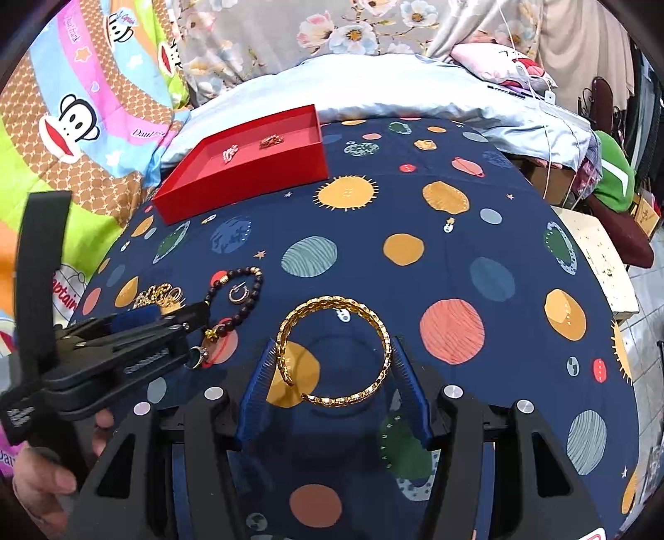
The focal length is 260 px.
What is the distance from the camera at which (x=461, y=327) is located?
15.6 cm

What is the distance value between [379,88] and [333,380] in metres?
0.657

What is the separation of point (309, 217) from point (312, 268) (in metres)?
0.068

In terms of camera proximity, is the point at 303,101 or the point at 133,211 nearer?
the point at 133,211

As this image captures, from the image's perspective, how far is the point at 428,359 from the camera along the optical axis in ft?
0.486

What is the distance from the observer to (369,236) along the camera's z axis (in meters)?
0.222

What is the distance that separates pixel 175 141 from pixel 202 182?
43.1 cm

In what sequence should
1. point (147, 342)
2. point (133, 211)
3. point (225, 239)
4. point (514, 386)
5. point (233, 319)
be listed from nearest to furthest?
1. point (147, 342)
2. point (514, 386)
3. point (233, 319)
4. point (225, 239)
5. point (133, 211)

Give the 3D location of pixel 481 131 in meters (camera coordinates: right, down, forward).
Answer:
(0.316, -0.315, 0.416)

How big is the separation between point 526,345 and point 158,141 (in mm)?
778

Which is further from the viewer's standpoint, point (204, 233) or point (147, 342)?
point (204, 233)

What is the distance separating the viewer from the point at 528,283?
164 mm

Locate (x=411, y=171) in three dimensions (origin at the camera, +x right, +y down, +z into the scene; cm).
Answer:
(9.4, -13.0, 28.1)

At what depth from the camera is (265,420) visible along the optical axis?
0.461ft

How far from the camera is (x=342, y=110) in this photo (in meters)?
0.417

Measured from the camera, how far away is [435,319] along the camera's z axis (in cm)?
16.4

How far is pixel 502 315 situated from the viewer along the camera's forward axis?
0.154 meters
